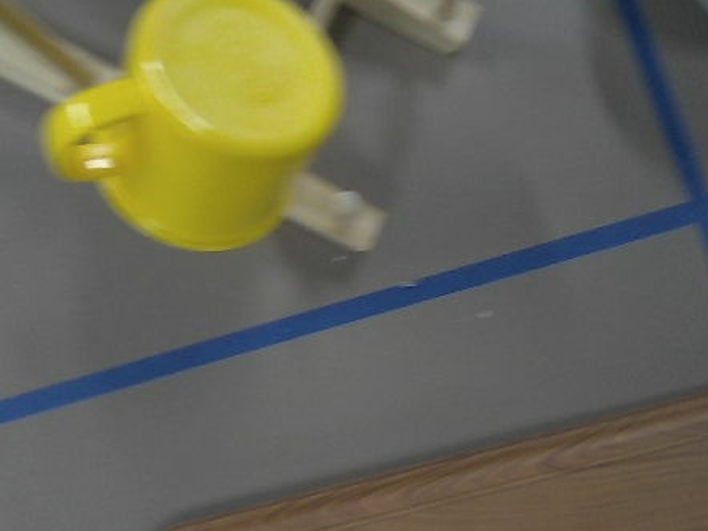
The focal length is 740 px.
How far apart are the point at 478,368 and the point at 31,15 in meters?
0.255

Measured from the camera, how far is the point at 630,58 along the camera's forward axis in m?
0.337

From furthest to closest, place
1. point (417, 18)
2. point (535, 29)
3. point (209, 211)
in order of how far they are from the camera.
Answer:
point (535, 29)
point (417, 18)
point (209, 211)

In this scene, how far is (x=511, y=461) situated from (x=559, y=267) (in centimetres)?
8.6

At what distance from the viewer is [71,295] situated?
1.065ft

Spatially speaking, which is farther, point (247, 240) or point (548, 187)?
point (548, 187)

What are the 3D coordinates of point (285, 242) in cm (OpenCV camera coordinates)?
(-3.0, -1.0, 32.8)

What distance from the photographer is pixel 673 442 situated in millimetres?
313

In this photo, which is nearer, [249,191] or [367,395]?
[249,191]

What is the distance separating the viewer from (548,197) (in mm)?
332

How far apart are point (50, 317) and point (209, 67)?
0.160 m

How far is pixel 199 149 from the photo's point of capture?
21.8 centimetres

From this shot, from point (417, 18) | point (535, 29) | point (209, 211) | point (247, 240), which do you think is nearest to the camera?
point (209, 211)

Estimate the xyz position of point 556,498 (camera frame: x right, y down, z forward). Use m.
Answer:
(0.083, 0.095, 0.310)

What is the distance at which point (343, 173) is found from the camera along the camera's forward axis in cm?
33.1

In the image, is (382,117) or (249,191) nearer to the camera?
(249,191)

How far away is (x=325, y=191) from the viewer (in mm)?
321

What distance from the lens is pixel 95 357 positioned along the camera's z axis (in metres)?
0.323

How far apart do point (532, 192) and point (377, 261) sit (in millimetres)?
76

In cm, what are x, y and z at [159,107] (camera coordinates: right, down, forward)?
(-5.6, -4.6, 21.3)

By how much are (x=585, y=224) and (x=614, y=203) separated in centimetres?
1.6

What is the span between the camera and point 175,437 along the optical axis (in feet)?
1.053
